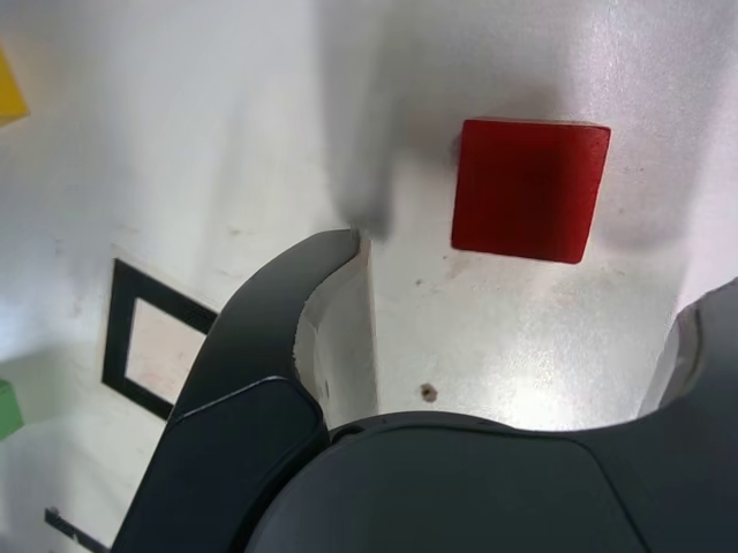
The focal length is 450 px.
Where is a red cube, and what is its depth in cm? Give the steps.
Position in the image: (528, 175)
Edge pixels: (458, 179), (596, 195)
Span in pixels = sqrt((596 - 458)**2 + (195 - 179)**2) = 139 px
True span ~ 4.2 cm
Distance = focal length * true span / span in pixels = 450 * 4.2 / 139 = 13.6 cm
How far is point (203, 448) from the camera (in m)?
0.065
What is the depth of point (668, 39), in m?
0.143
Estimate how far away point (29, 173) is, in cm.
24.9
